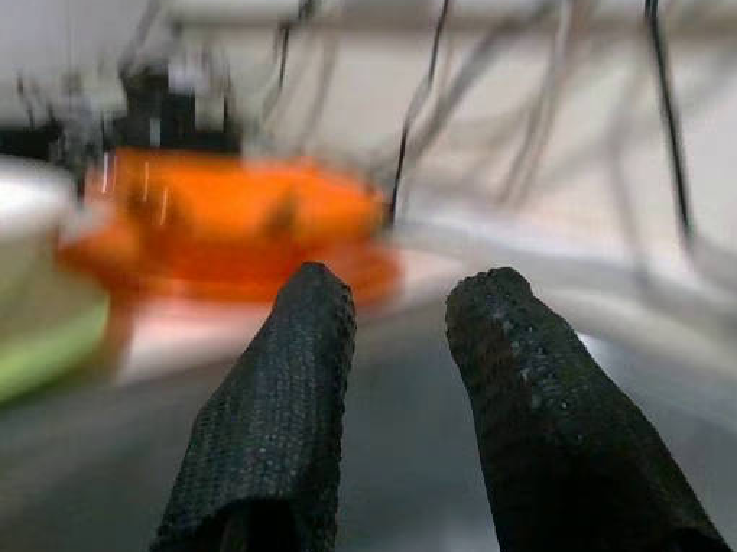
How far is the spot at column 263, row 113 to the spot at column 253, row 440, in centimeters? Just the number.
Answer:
71.5
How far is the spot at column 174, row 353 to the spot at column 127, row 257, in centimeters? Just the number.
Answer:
8.1
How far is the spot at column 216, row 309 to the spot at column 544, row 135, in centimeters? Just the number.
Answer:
29.6
